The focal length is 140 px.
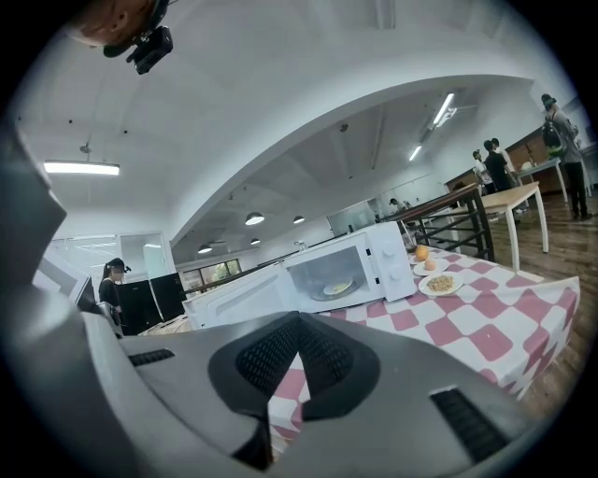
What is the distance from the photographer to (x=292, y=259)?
52.8 centimetres

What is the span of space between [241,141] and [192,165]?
1.015 meters

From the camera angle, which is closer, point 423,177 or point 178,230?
point 178,230

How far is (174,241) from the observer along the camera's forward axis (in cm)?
246.4

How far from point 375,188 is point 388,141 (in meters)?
1.304

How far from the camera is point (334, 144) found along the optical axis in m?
2.597

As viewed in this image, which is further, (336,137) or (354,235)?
(336,137)

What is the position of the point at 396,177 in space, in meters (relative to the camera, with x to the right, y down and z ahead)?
(2.835, -1.766, 3.396)

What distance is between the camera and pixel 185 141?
5.264ft

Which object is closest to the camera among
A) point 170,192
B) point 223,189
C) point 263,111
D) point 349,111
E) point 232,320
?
point 232,320

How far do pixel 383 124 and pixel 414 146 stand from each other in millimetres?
1670

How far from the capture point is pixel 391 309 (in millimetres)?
355

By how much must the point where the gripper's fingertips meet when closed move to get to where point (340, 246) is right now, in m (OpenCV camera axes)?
(0.149, -0.029, 0.356)

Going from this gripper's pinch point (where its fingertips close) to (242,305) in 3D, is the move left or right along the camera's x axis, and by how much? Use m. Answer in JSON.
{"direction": "left", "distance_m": 0.131}

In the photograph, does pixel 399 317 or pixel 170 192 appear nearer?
pixel 399 317

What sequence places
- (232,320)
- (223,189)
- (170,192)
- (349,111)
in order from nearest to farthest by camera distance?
(232,320) → (349,111) → (223,189) → (170,192)

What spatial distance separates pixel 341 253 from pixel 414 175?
14.764 feet

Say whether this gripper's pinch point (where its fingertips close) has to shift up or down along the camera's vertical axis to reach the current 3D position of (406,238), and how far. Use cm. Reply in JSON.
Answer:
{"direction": "up", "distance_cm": 5.6}

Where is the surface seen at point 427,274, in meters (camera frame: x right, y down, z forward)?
(0.491, 0.133, 0.417)

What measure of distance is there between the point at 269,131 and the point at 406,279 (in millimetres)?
1770

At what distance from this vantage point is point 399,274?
14.08 inches

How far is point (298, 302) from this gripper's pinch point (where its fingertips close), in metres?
0.475

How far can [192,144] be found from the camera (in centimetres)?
163.1

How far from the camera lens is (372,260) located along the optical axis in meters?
0.425

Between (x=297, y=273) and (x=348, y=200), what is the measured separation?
12.289ft

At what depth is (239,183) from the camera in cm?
174.6

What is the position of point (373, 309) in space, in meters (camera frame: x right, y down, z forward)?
(0.243, 0.229, 0.398)
